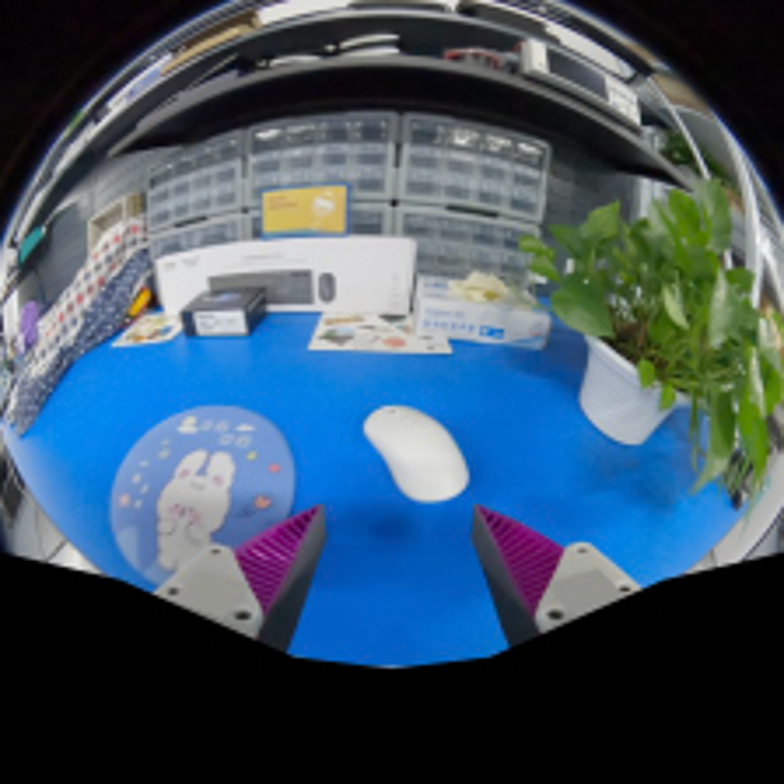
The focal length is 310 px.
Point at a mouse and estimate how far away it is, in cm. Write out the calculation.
Pixel: (421, 460)
Endpoints: (390, 469), (447, 434)
Span in pixels = sqrt((447 - 390)^2 + (469 - 434)^2) = 67 px
True span ≈ 5.8 cm
Distance = focal length * true span / span in pixels = 310 * 5.8 / 67 = 26.8 cm
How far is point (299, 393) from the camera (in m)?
0.349
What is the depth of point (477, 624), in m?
0.160
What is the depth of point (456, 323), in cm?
45.6
